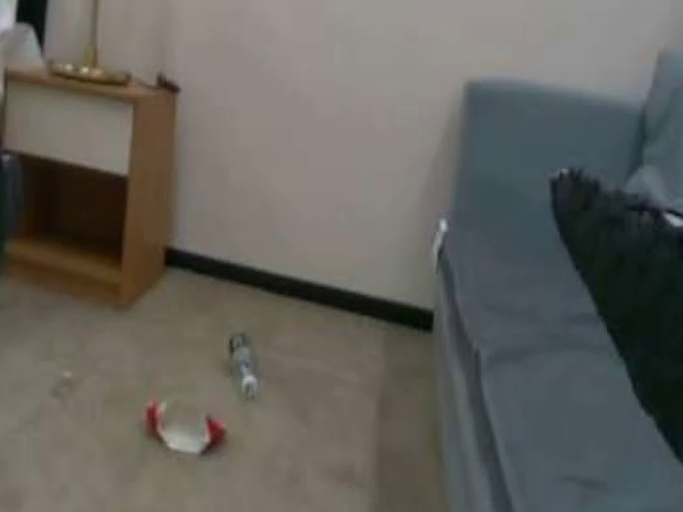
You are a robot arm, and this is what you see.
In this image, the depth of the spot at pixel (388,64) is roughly 188.0 cm.
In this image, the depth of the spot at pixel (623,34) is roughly 182.1 cm.
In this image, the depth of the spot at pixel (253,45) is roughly 189.4 cm.
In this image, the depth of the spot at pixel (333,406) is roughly 148.2 cm.
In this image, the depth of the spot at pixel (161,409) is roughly 122.2 cm.
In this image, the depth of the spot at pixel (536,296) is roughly 121.0 cm.
